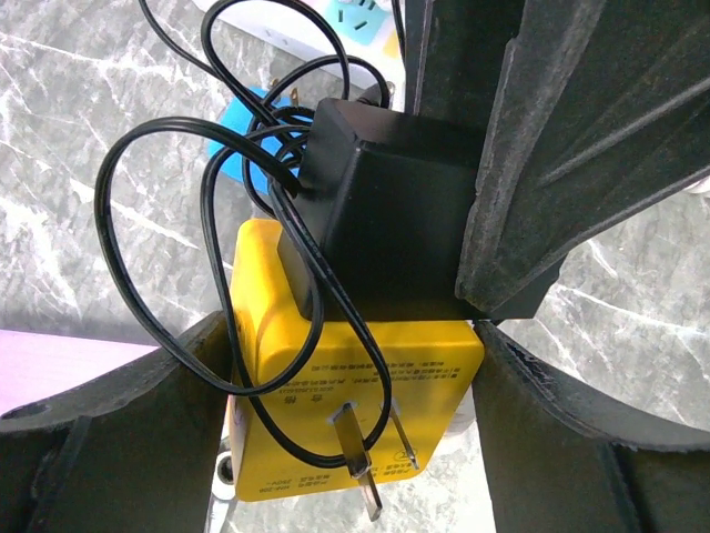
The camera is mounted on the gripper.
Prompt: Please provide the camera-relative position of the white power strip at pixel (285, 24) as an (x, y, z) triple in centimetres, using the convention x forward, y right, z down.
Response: (27.5, -5.3, -14.1)

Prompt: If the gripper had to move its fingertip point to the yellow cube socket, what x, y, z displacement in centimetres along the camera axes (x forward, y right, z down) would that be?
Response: (-3.1, 2.0, 0.2)

